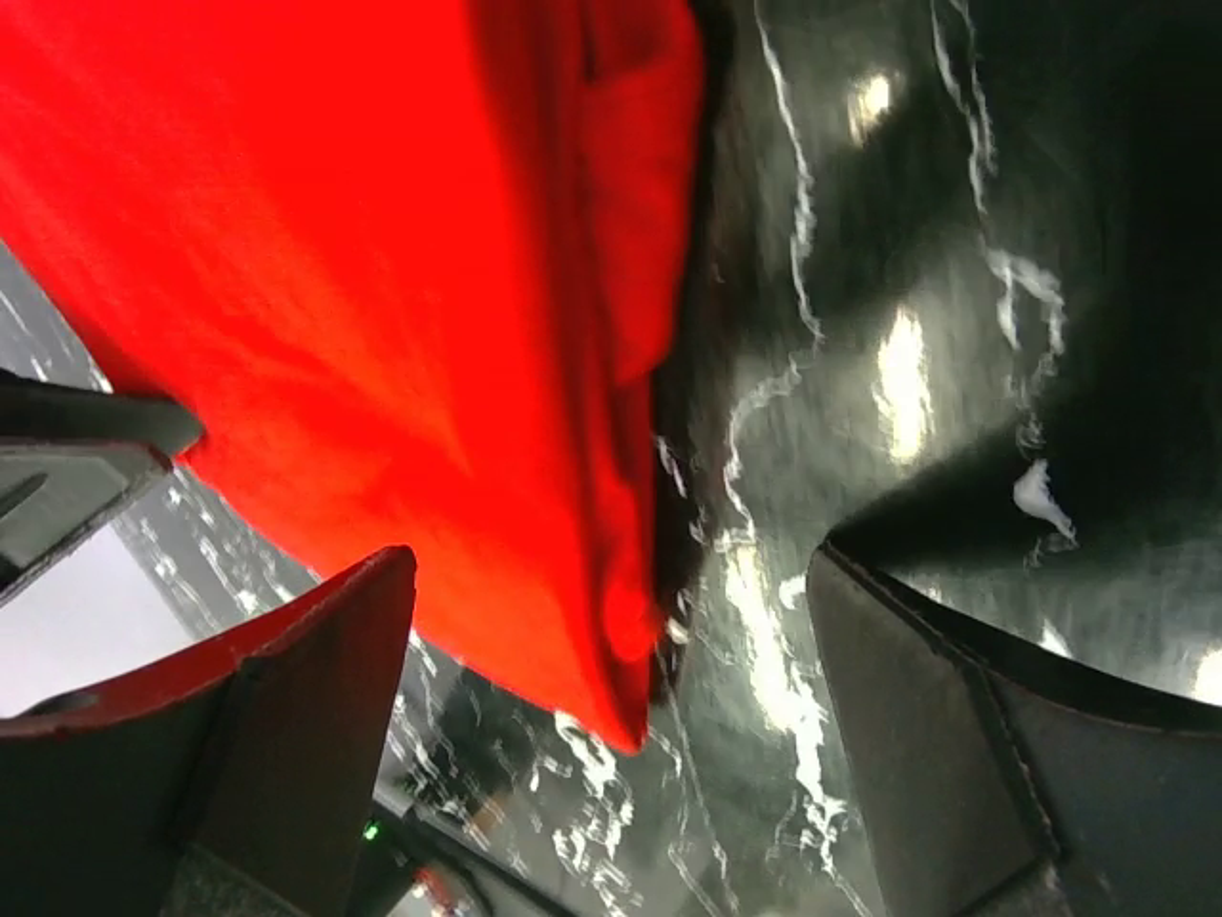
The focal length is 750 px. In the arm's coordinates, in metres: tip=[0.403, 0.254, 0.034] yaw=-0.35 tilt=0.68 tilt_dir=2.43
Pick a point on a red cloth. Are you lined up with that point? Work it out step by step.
Red cloth: at (405, 342)
Going straight down, the gripper lands at: (684, 494)
Gap right in the image ≈ -0.067 m
Gap up in the image ≈ 0.024 m
Image right, in the arm's axes = (cos(yaw), sin(yaw)) = (cos(-0.35), sin(-0.35)) = (0.939, -0.343)
Image up, in the arm's axes = (-sin(yaw), cos(yaw)) = (0.343, 0.939)
Move = gap right * image right + gap up * image up = -0.067 * (0.939, -0.343) + 0.024 * (0.343, 0.939) = (-0.055, 0.046) m
Goal = tip + move = (0.403, 0.254) + (-0.055, 0.046) = (0.348, 0.300) m
Distance to move = sqrt((-0.055)^2 + 0.046^2) = 0.072 m
Lined up (within 0.02 m)? 0.072 >= 0.02, so no
